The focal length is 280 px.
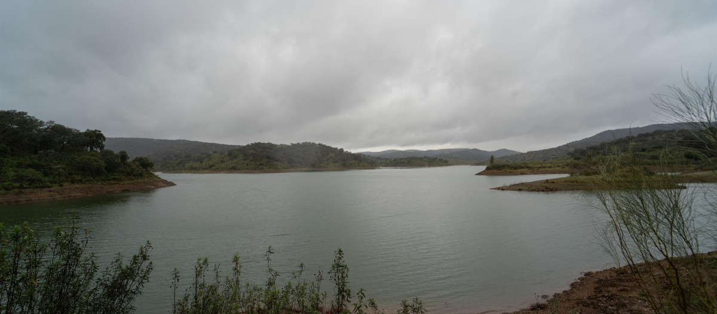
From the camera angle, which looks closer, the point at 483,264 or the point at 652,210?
the point at 652,210

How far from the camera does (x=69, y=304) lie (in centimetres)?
498

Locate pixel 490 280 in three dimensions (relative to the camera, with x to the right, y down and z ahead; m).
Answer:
(5.31, 4.96, 11.27)

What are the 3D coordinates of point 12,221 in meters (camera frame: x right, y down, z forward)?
(-27.96, 5.21, 22.69)

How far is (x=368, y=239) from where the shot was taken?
57.1ft

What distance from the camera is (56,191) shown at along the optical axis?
3769 centimetres

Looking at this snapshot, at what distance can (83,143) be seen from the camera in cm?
5184

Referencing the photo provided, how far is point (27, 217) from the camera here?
2434 cm

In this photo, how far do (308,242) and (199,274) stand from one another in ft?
34.8

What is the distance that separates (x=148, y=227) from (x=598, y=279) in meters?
26.4

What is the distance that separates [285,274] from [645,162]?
1185 centimetres

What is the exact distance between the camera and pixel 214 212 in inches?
1070

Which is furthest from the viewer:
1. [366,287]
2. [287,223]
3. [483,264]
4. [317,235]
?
[287,223]

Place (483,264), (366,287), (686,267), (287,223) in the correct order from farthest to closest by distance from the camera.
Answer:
(287,223) > (483,264) > (366,287) > (686,267)

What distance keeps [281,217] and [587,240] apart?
71.2ft

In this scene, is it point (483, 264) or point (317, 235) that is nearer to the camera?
point (483, 264)

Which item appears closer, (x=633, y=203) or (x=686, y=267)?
(x=686, y=267)

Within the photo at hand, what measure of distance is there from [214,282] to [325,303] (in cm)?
539

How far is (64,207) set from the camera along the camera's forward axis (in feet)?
97.5

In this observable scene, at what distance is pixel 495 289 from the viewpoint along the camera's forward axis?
34.4ft

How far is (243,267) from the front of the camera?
1258cm

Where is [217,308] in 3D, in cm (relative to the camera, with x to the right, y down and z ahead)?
(-314, 337, 623)

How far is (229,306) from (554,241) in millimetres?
17487
